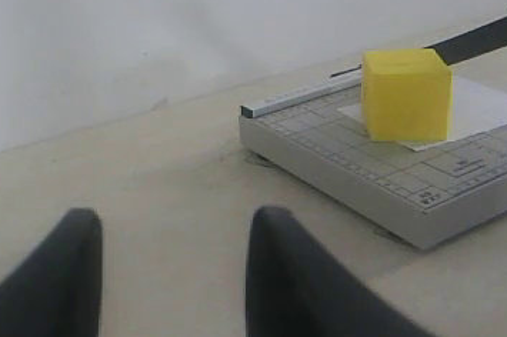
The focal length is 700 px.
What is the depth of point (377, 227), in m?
0.530
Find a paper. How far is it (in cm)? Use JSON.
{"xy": [480, 107], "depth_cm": 63.4}
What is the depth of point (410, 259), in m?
0.492
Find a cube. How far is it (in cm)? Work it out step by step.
Position in the image: (404, 82)
Edge pixels: (407, 50), (407, 140)
Size in the image = 140 - 50 = 90 px
Actual size ≈ 7.8 cm
Distance = focal length * actual size / size in the image = 700 * 7.8 / 90 = 60.7 cm
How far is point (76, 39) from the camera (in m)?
0.706
